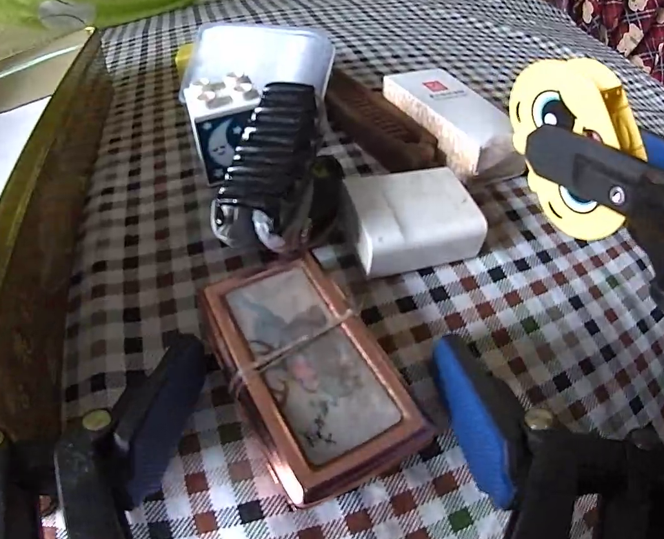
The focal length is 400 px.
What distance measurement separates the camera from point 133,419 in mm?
72

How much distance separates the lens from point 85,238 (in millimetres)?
148

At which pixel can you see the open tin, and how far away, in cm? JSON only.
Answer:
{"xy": [26, 213], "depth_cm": 10.5}

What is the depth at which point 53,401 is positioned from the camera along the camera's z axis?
0.335 ft

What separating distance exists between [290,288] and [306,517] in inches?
2.71

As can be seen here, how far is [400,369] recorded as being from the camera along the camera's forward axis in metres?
0.122

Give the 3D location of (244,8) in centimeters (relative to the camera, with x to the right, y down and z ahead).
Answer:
(-9.3, -27.9, 34.8)

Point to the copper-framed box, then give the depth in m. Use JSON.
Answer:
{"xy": [313, 374], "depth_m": 0.103}

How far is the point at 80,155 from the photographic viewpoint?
0.531 ft

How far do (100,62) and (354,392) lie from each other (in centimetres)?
25.3

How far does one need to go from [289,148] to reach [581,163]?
9.3 centimetres

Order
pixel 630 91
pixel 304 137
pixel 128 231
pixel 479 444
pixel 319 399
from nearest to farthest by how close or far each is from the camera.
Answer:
pixel 479 444, pixel 319 399, pixel 304 137, pixel 128 231, pixel 630 91

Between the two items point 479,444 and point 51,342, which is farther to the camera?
point 51,342

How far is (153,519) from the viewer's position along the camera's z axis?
87 mm

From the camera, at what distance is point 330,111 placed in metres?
0.199

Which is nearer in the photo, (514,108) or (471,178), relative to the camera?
(514,108)

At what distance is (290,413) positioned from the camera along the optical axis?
96 millimetres

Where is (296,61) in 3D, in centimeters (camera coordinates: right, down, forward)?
(-1.8, -10.6, 18.2)

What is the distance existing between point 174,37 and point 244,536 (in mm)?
376
